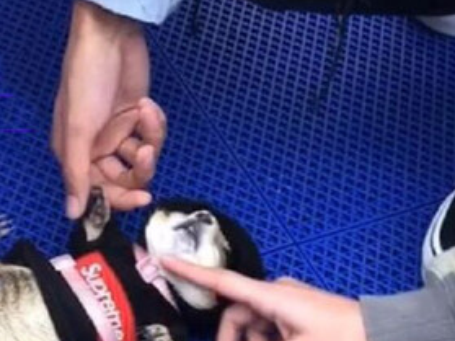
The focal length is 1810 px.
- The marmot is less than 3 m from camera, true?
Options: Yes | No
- Yes
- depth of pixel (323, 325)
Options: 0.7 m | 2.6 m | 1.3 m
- 1.3 m
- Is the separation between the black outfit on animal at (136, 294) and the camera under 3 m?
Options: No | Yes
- Yes
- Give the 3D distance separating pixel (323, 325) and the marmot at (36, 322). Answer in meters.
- 0.2 m
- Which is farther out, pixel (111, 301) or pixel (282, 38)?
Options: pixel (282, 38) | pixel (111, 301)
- pixel (282, 38)
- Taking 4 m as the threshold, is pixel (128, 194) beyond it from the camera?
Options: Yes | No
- No
